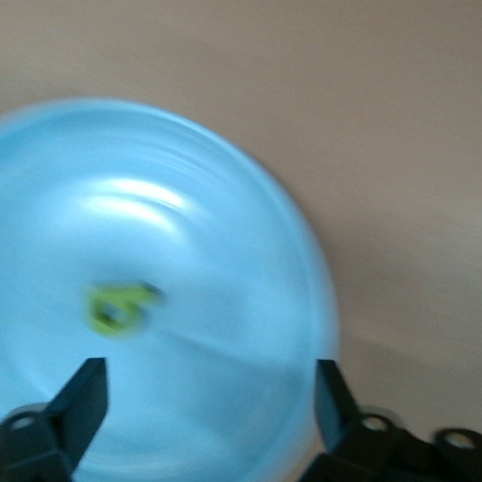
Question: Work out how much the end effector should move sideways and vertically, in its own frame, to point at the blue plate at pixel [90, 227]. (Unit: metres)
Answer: Go 0.059 m to the left and 0.062 m up.

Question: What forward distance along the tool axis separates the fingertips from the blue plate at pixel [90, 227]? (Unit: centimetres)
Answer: 3.5 cm ahead.

